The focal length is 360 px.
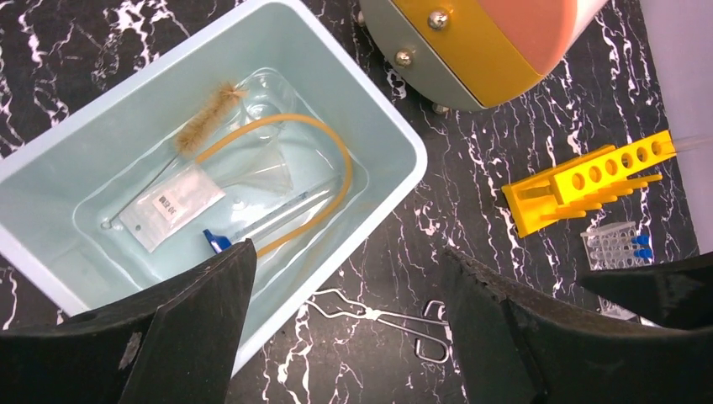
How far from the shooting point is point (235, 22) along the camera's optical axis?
0.961ft

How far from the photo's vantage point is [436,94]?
45.7 cm

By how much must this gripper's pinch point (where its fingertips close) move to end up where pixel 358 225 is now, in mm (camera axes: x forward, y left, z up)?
(162, -10, 0)

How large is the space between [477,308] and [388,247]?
36.4 cm

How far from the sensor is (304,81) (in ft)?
1.25

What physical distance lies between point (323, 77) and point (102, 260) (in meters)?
0.26

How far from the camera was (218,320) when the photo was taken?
11.0 cm

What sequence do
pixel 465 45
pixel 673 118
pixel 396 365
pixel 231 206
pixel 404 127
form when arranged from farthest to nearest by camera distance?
1. pixel 673 118
2. pixel 396 365
3. pixel 231 206
4. pixel 465 45
5. pixel 404 127

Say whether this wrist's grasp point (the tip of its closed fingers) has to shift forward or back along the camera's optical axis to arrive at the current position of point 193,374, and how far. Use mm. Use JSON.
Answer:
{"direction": "back", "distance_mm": 56}

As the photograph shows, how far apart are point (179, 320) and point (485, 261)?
484 millimetres

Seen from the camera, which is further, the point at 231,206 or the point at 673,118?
the point at 673,118

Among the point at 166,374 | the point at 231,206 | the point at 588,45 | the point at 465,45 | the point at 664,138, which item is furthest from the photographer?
the point at 588,45

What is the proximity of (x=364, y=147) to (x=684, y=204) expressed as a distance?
25.31 inches

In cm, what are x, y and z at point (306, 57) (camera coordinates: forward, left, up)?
(34.8, 4.2, 14.2)

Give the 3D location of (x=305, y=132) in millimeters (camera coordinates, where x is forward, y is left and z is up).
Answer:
(444, 54, 89)

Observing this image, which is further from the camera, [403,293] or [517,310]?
[403,293]

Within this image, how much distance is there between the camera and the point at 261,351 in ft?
1.34

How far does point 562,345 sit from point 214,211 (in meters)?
0.39

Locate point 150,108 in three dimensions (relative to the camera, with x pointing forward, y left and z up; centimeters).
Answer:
(30.3, 16.7, 8.2)

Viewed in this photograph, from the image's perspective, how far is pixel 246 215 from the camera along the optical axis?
1.362 ft

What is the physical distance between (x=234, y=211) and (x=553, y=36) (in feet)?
1.18

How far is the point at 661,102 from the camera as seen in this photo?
0.66 m

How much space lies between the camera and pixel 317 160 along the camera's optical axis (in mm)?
447

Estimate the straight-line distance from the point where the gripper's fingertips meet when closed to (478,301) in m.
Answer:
0.06

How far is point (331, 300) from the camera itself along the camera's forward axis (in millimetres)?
438

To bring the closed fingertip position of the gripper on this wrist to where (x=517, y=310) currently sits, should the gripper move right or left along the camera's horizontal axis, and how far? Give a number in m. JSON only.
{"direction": "right", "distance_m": 0.040}

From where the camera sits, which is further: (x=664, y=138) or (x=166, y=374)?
(x=664, y=138)
